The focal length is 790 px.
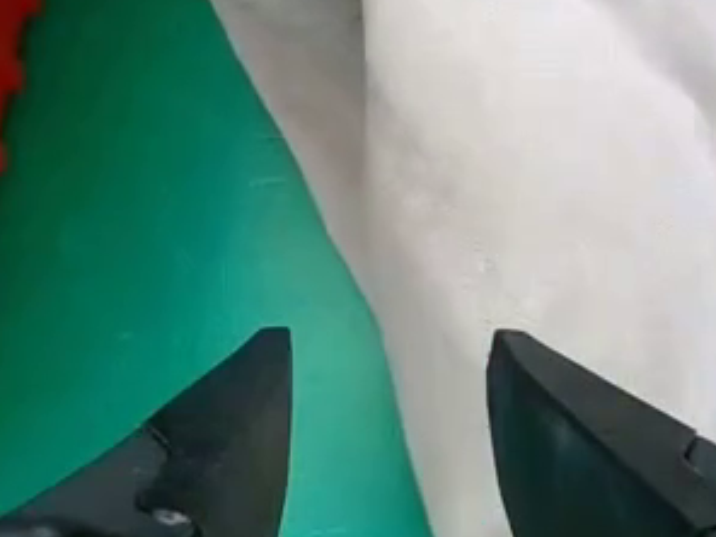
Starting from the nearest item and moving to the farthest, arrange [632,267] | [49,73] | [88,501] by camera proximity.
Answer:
[88,501]
[632,267]
[49,73]

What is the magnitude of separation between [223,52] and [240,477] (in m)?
0.223

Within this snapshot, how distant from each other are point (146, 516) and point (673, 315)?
6.25 inches

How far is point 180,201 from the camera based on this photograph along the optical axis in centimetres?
25.9

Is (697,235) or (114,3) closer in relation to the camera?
(697,235)

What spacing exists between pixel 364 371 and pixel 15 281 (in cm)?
12.1

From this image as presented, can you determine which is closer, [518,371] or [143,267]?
[518,371]

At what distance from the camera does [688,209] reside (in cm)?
19.7

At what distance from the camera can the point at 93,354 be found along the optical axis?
249 mm

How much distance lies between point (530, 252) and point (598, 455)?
0.118m

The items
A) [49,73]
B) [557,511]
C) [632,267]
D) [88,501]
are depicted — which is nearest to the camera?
[88,501]

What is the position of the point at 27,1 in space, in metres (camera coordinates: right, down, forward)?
(-0.121, -0.098, 0.273)

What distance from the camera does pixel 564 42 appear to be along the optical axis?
202mm

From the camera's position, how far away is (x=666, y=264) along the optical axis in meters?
0.192

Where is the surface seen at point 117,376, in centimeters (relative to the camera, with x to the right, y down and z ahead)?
(-7.7, 3.4, 24.6)

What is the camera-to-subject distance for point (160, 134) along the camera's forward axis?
26.6cm

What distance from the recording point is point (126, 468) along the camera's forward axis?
0.218 ft

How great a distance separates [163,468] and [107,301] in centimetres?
19.8

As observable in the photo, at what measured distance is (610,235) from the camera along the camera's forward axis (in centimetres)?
19.3

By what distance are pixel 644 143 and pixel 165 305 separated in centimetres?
14.9

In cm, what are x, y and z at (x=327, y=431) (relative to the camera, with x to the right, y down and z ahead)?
(-1.0, 4.9, 23.9)

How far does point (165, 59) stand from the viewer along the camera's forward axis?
273 mm

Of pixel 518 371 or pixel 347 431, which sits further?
pixel 347 431
